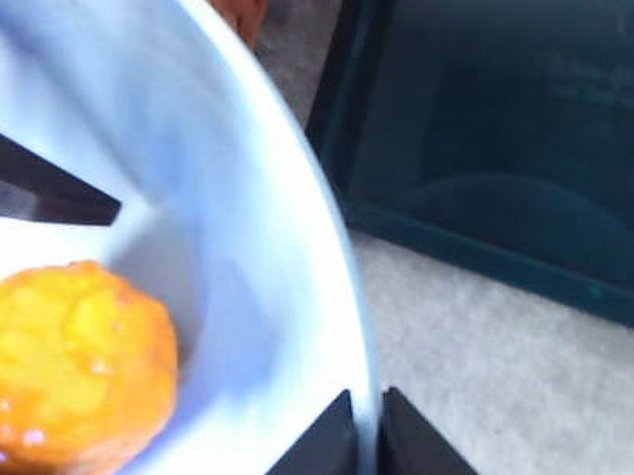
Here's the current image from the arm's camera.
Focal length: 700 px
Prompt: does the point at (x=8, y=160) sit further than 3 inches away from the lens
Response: Yes.

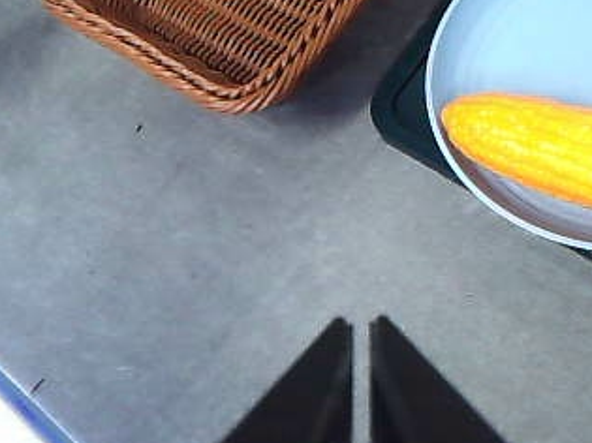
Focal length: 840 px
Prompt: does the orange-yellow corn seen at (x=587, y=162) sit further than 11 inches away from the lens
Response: Yes.

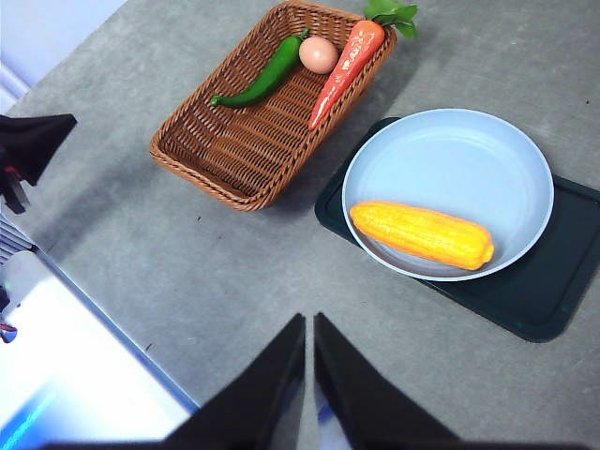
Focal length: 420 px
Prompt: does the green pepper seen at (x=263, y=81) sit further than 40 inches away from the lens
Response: No.

